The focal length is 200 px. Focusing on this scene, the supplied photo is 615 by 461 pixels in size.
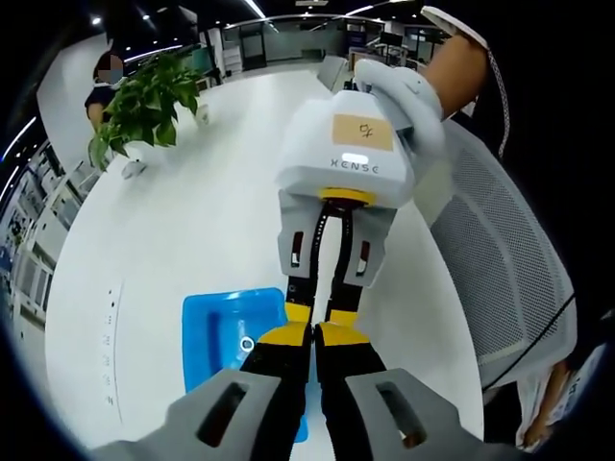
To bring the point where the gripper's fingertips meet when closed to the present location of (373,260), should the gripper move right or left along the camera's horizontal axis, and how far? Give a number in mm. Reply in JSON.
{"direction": "right", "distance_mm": 43}

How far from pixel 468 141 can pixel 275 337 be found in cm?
38.0

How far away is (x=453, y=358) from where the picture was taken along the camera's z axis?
0.179 meters

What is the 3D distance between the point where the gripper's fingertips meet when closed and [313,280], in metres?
0.041

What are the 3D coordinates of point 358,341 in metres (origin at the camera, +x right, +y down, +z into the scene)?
(0.022, 0.051, 0.082)

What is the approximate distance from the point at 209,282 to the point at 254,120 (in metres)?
0.549

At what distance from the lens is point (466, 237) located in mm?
270

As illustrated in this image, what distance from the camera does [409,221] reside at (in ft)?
1.026

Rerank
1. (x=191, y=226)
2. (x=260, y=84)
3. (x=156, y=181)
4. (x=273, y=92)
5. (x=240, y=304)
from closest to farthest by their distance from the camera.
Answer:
1. (x=240, y=304)
2. (x=191, y=226)
3. (x=156, y=181)
4. (x=273, y=92)
5. (x=260, y=84)

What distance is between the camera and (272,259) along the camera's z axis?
0.282 m

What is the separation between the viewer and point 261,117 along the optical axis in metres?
0.595

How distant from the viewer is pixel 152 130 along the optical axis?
34.6 cm

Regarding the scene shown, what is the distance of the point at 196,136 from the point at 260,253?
1.810ft

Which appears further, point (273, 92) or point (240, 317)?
point (273, 92)

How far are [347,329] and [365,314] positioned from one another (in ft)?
0.500

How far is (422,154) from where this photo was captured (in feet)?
0.269

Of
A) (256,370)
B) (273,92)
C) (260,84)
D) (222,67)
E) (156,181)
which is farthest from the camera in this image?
(222,67)

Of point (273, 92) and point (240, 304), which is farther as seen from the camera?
point (273, 92)

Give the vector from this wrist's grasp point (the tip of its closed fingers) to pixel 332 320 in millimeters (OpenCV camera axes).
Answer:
(13, 11, 32)

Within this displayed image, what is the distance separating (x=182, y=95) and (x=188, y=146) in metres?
0.191

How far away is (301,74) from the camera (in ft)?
3.637

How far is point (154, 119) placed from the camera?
0.338 metres

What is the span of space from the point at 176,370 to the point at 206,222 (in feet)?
0.831

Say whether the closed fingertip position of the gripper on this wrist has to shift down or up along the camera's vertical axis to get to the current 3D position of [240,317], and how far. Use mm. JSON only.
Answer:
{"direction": "down", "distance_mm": 50}

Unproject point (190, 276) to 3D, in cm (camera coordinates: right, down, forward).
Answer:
(-18.4, 6.8, 26.8)

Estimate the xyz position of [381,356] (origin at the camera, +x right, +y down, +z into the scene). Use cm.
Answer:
(8.4, 14.9, 19.7)

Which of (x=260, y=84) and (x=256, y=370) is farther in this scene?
(x=260, y=84)
